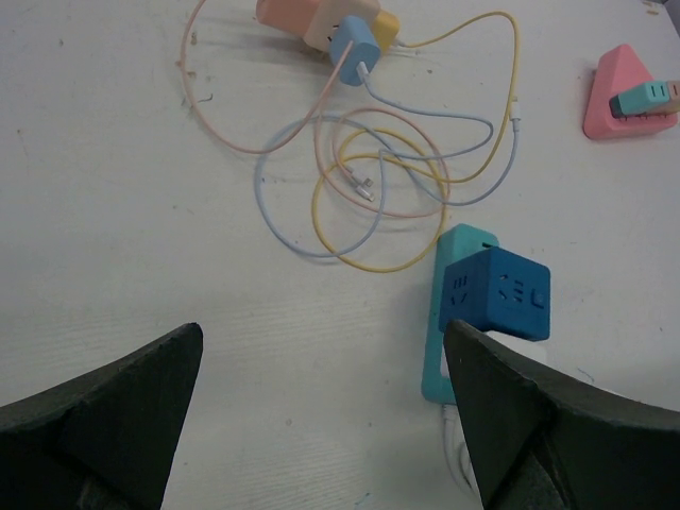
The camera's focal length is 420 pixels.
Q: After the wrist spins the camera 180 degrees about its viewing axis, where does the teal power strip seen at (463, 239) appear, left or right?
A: left
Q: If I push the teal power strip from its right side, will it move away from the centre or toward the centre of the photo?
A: toward the centre
